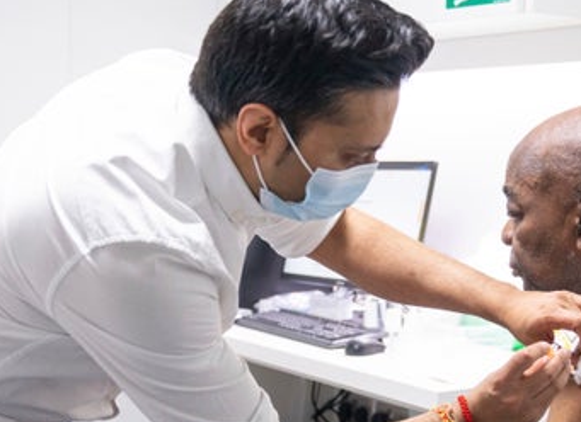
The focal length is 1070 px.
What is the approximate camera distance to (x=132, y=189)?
1.19 m

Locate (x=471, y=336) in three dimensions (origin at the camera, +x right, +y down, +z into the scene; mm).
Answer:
(432, 299, 2539)

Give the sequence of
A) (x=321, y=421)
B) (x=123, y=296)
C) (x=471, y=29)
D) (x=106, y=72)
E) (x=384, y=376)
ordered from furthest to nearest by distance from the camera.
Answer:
(x=321, y=421) → (x=471, y=29) → (x=384, y=376) → (x=106, y=72) → (x=123, y=296)

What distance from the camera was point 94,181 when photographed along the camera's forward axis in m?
1.19

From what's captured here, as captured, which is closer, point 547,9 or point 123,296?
point 123,296

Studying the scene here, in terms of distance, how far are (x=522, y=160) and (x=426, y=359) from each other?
3.16 ft

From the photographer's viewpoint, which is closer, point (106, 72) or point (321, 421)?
point (106, 72)

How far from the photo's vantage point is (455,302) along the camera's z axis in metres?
1.59

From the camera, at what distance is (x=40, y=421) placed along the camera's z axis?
4.58 feet

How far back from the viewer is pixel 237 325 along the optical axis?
2.88 meters

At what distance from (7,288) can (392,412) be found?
212 centimetres

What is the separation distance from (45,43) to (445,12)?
1.23 metres

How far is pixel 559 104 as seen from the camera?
8.79 ft

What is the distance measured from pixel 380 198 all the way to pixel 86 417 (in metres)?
1.70

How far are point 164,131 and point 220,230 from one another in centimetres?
15

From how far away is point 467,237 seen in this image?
2.88 metres

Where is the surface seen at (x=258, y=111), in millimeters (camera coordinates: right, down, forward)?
(-36, -113, 1242)

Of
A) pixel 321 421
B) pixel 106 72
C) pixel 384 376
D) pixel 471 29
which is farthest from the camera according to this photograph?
pixel 321 421

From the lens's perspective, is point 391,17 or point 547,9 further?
point 547,9

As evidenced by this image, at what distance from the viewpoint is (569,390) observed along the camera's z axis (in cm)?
126

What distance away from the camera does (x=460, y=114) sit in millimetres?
2998

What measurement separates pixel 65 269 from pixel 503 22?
5.07 feet

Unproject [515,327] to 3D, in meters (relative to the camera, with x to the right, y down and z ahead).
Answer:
(0.30, 0.16, 1.43)
